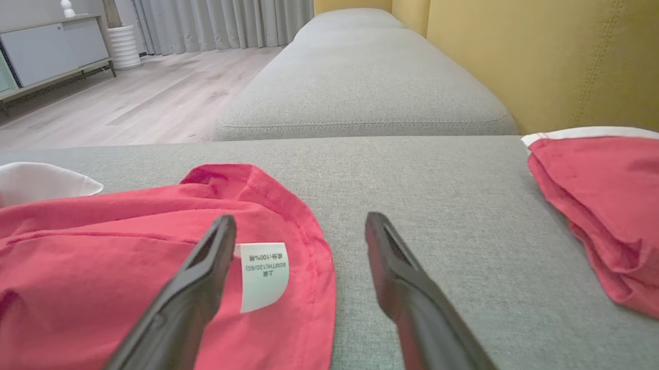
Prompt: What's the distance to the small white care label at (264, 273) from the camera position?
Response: 15.8cm

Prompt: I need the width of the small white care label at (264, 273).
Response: 2.4cm

